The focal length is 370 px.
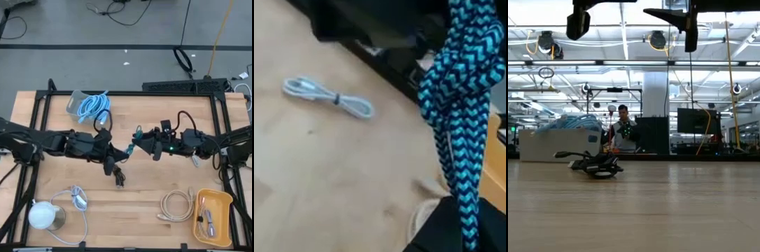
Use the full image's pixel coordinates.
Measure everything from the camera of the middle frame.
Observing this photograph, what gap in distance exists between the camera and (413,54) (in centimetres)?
58.0

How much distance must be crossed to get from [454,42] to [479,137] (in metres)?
0.03

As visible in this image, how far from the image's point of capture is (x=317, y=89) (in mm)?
475

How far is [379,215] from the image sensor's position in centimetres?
41.8

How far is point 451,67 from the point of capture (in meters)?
0.09

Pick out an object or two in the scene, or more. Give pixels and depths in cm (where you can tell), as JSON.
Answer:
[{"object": "knot", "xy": [464, 53], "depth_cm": 9.0}, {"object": "braided cable", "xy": [467, 239]}]

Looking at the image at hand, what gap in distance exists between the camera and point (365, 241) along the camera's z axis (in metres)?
0.39

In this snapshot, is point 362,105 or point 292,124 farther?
point 362,105

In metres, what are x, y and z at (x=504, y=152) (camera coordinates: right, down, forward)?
(0.199, 0.042, 0.562)

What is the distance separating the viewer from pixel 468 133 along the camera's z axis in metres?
0.09

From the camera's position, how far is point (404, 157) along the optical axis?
1.640 feet

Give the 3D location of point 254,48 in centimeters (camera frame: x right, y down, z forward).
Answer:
(-15.5, -9.6, 48.5)

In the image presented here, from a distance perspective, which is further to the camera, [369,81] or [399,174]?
[369,81]

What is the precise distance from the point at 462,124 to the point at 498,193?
39.5 centimetres

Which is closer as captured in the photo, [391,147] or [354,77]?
[391,147]

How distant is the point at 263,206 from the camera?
1.170 feet

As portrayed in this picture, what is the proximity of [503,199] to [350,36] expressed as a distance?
1.114 ft
